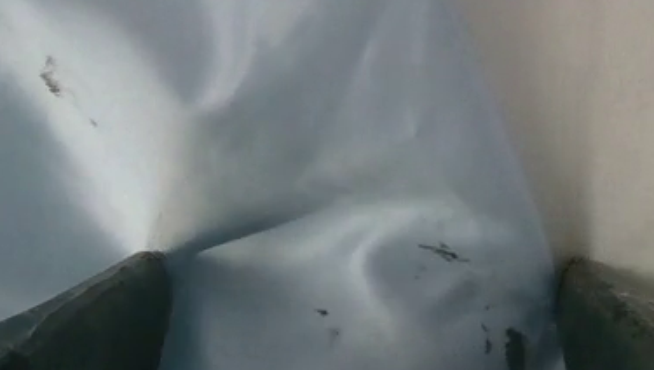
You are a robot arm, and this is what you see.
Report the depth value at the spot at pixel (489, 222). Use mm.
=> 134 millimeters.
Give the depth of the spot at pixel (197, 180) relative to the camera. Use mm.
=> 143 millimeters.
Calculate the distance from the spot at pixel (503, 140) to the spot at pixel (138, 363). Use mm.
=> 75 millimeters.
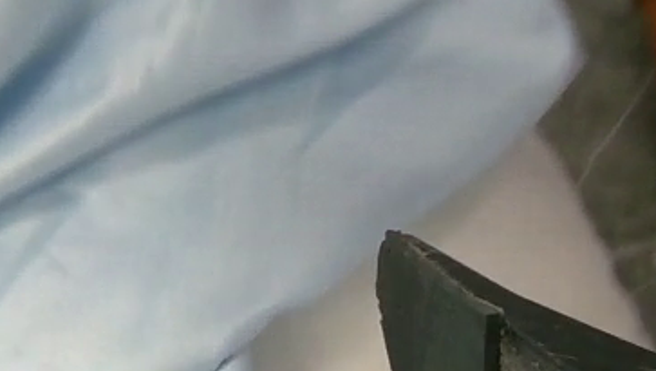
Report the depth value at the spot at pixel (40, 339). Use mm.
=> 256 millimeters.
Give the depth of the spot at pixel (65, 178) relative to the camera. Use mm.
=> 263 millimeters.
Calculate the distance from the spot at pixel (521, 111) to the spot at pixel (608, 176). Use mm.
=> 180 millimeters.
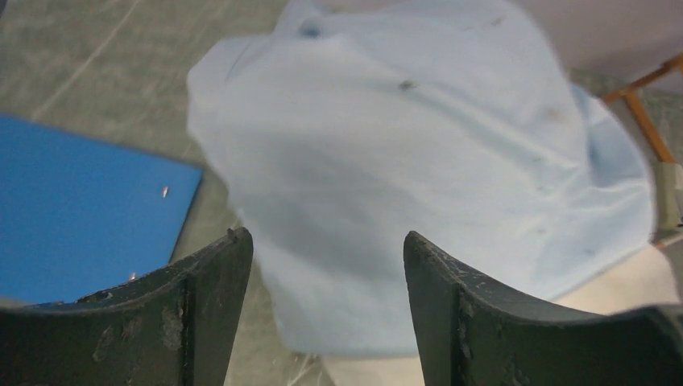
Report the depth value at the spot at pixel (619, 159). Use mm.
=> 273 millimeters.
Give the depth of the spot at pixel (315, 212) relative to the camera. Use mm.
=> 243 millimeters.
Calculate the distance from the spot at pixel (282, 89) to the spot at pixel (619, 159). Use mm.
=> 268 millimeters.
